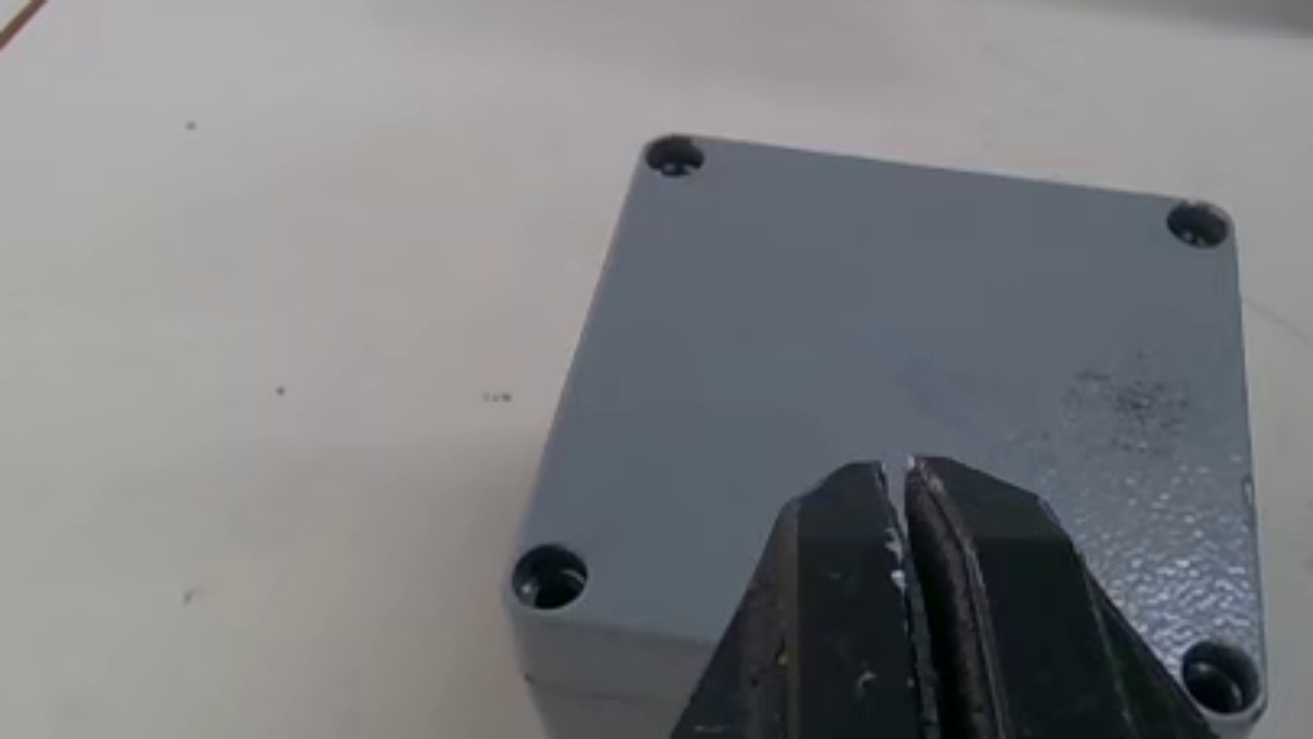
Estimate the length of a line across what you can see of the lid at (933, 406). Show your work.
Physical span ~ 7.4 cm
Edges: (556, 427), (1242, 390)
Span in the image = sqrt((1242 - 556)**2 + (427 - 390)**2) = 687 px
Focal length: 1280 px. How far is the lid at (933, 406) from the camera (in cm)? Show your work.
Depth = focal length * physical span / span in the image = 1280 * 7.4 / 687 = 13.8 cm
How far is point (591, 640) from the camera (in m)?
0.12
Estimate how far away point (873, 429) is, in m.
0.14
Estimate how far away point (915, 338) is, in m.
0.14
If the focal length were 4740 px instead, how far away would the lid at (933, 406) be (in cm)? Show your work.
Depth = focal length * physical span / span in the image = 4740 * 7.4 / 687 = 51.1 cm
